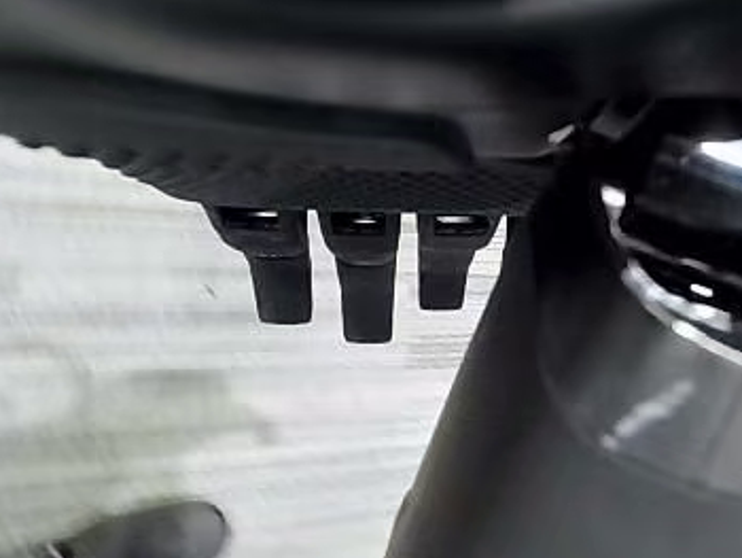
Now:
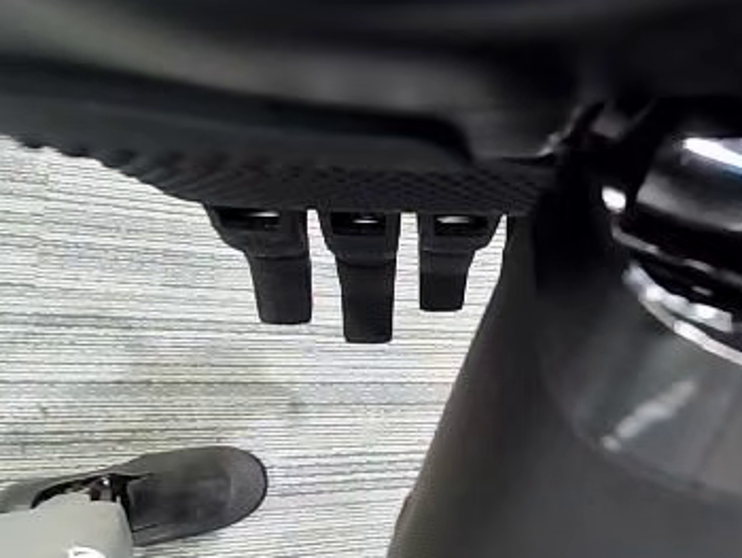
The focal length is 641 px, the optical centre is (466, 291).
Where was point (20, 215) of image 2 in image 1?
hidden
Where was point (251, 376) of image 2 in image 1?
hidden
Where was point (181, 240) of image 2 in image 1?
hidden
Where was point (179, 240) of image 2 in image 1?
hidden
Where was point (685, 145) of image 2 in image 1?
moved
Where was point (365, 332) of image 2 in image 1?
on the gripper
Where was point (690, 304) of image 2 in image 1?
on the gripper
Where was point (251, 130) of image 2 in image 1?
on the gripper
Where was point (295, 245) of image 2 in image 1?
on the gripper
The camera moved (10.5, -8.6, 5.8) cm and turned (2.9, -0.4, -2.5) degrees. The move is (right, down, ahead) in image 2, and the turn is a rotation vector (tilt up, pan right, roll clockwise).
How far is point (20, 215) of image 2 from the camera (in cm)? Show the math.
Same point in image 1: hidden, so can't triangulate
Estimated depth ≈ 56.1 cm
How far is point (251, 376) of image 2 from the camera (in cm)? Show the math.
Same point in image 1: hidden, so can't triangulate
Estimated depth ≈ 60.9 cm
